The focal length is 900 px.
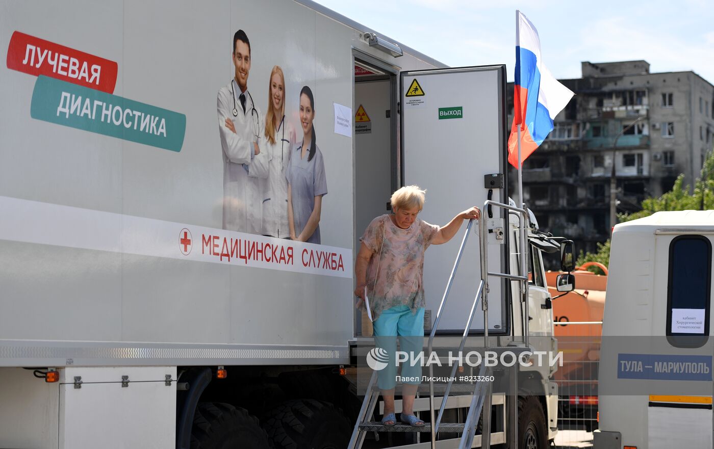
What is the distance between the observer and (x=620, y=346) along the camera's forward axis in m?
7.68

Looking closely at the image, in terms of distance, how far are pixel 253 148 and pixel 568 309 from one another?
12.0 m

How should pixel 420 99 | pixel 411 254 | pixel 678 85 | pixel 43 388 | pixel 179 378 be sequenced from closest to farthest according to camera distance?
pixel 43 388 < pixel 179 378 < pixel 411 254 < pixel 420 99 < pixel 678 85

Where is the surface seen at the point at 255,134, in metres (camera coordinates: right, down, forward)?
(-0.67, -0.59, 5.89)

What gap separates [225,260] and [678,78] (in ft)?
190

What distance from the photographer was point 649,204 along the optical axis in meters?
45.5

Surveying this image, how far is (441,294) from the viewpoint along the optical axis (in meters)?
7.69

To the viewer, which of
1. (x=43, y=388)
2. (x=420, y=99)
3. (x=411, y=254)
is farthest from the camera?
(x=420, y=99)

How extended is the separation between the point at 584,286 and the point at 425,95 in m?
10.3

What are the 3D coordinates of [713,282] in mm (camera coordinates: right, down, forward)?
(2976, 485, 7477)

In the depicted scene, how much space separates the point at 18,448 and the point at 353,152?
3505 mm

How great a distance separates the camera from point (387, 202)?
8039mm

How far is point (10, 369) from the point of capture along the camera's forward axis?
4598mm

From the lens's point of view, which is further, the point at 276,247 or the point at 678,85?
the point at 678,85

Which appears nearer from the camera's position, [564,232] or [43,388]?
[43,388]

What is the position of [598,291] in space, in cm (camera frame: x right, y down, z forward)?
(462, 127, 1709)

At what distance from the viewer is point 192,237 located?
17.3ft

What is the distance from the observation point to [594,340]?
49.0 ft

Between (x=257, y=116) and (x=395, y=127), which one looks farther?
(x=395, y=127)

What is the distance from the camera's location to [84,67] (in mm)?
4648

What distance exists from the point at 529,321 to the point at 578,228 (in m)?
52.6

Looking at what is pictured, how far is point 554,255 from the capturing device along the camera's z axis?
54.5 m

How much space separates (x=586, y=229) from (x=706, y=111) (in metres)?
11.3
